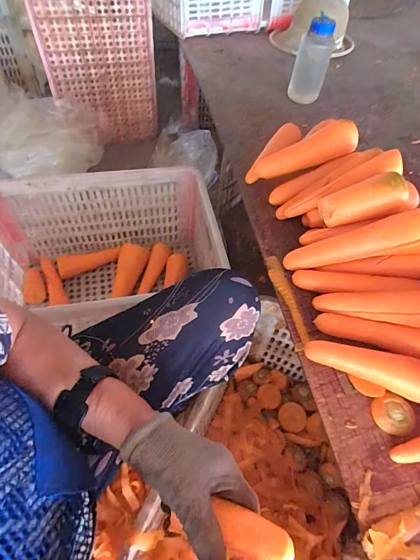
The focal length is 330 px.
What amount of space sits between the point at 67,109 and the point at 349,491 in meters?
1.185

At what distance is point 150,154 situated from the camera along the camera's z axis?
1.279 m

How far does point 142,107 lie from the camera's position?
3.802ft

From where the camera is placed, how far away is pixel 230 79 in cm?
90.9

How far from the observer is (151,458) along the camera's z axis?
292mm

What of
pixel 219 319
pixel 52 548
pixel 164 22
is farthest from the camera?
pixel 164 22

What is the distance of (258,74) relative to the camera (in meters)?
0.904

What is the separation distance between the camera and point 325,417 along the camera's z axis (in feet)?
1.432

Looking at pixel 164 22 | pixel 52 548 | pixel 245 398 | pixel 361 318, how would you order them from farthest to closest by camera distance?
pixel 164 22, pixel 245 398, pixel 361 318, pixel 52 548

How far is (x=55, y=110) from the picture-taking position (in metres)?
1.009

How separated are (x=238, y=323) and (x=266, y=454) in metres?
0.402

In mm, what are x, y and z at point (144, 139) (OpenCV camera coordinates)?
(-245, -529, 1235)

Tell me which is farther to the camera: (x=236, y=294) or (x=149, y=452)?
(x=236, y=294)

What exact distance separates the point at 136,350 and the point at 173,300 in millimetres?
76

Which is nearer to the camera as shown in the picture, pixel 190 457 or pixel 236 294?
pixel 190 457

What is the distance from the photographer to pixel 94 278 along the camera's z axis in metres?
0.901

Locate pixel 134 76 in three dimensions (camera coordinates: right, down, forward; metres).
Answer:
(-0.252, -0.678, 1.092)

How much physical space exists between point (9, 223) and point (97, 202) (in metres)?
0.221

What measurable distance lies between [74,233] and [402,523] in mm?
867

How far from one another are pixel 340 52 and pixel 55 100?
903 millimetres

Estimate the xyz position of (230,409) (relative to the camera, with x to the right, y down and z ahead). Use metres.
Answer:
(0.046, 0.285, 0.724)

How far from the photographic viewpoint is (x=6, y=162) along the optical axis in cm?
105.2
